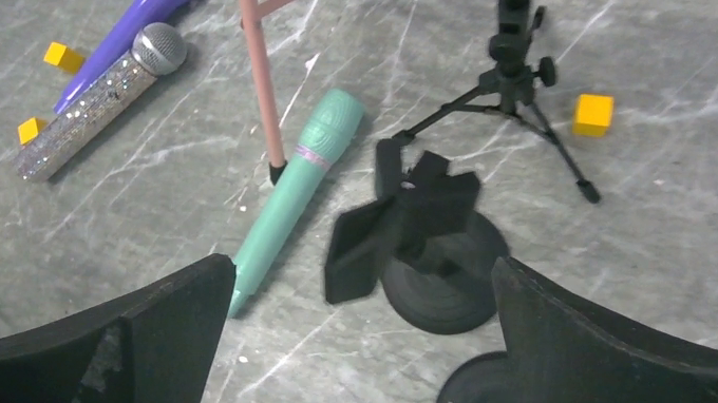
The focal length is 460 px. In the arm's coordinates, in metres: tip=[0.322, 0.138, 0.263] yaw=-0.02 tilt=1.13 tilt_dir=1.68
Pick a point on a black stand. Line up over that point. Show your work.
Black stand: at (508, 81)
Going straight down, the gripper lands at: (384, 273)
Error right in the picture ≈ 0.057 m
Error up in the picture ≈ 0.145 m
Picture right, in the arm's axes = (cos(yaw), sin(yaw)) = (cos(-0.02), sin(-0.02)) = (1.000, -0.020)
Picture up, in the arm's axes = (-sin(yaw), cos(yaw)) = (0.020, 1.000)
Move = error right * picture right + error up * picture up = 0.057 * (1.000, -0.020) + 0.145 * (0.020, 1.000) = (0.060, 0.144) m
Goal = tip + move = (0.322, 0.138) + (0.060, 0.144) = (0.382, 0.282) m
Length of the move = sqrt(0.060^2 + 0.144^2) = 0.156 m
Lined up already (within 0.02 m)? 0.156 >= 0.02, so no
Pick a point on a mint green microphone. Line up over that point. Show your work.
Mint green microphone: at (331, 129)
Going straight down, the gripper lands at: (384, 273)
Error right in the picture ≈ -0.093 m
Error up in the picture ≈ 0.144 m
Picture right, in the arm's axes = (cos(yaw), sin(yaw)) = (cos(-0.02), sin(-0.02)) = (1.000, -0.020)
Picture up, in the arm's axes = (-sin(yaw), cos(yaw)) = (0.020, 1.000)
Move = error right * picture right + error up * picture up = -0.093 * (1.000, -0.020) + 0.144 * (0.020, 1.000) = (-0.090, 0.146) m
Goal = tip + move = (0.322, 0.138) + (-0.090, 0.146) = (0.232, 0.284) m
Length of the move = sqrt((-0.090)^2 + 0.146^2) = 0.172 m
Lined up already (within 0.02 m)? 0.172 >= 0.02, so no
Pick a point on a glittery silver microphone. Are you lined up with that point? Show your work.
Glittery silver microphone: at (153, 58)
Going straight down, the gripper lands at: (384, 273)
Error right in the picture ≈ -0.289 m
Error up in the picture ≈ 0.242 m
Picture right, in the arm's axes = (cos(yaw), sin(yaw)) = (cos(-0.02), sin(-0.02)) = (1.000, -0.020)
Picture up, in the arm's axes = (-sin(yaw), cos(yaw)) = (0.020, 1.000)
Move = error right * picture right + error up * picture up = -0.289 * (1.000, -0.020) + 0.242 * (0.020, 1.000) = (-0.284, 0.248) m
Goal = tip + move = (0.322, 0.138) + (-0.284, 0.248) = (0.038, 0.386) m
Length of the move = sqrt((-0.284)^2 + 0.248^2) = 0.377 m
Lined up (within 0.02 m)? 0.377 >= 0.02, so no
